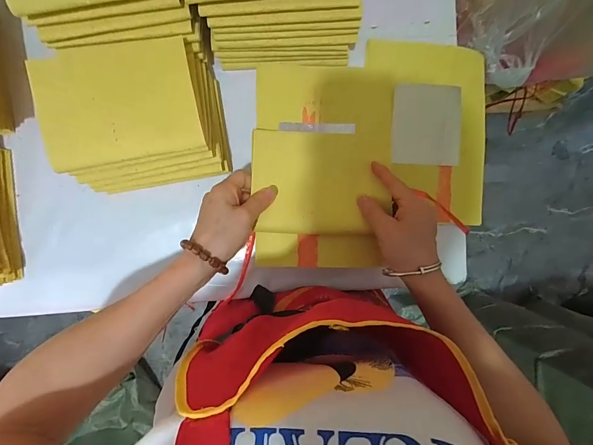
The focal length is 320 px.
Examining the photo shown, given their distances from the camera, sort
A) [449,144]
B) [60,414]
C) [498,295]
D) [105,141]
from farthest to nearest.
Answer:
[498,295]
[449,144]
[105,141]
[60,414]

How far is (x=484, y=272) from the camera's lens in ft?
4.513

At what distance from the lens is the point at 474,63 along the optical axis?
0.412 m

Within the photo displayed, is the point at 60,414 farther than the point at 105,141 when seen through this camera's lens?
No

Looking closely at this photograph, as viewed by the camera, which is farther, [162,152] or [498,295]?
[498,295]

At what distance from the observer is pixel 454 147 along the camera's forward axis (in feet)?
1.389

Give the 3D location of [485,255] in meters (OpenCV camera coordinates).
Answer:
(0.811, 0.144, 1.373)

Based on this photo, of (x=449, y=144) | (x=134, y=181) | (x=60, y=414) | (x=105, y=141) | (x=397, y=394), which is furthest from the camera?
(x=449, y=144)

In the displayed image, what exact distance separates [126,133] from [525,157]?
1.566 m

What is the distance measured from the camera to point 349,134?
36.8 centimetres

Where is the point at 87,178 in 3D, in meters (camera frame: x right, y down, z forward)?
(-0.240, -0.050, 0.365)

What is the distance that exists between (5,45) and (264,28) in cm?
32.3

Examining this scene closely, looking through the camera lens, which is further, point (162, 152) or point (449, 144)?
point (449, 144)

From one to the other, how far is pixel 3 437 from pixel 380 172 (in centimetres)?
37.9

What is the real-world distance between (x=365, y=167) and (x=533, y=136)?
1.396m

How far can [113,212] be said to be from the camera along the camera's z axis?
41.0cm

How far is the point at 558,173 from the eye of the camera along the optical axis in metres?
1.383

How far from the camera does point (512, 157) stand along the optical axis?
4.499ft

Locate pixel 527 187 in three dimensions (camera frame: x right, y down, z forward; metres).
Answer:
(0.991, -0.152, 1.372)

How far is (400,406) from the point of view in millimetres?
172

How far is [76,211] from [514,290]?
1574 millimetres

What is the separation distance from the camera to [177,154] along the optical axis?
336 millimetres

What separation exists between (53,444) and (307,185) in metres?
0.314
